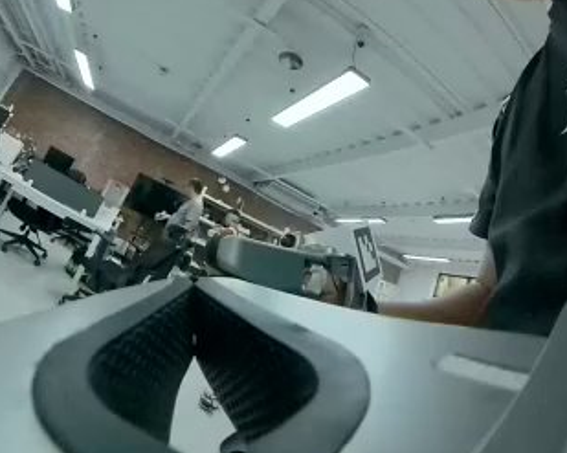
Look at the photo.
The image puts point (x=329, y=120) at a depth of 3.1 metres.
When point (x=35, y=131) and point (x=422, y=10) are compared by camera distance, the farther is point (x=35, y=131).
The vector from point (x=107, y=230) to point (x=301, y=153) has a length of 3.0 metres.
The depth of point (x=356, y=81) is 1.8 metres.
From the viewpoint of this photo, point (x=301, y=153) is 4.2 metres away.
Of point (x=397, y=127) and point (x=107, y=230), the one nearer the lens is point (x=107, y=230).
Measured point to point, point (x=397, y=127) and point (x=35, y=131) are 5.2 metres apart.
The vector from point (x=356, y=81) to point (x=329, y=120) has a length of 1.3 metres.
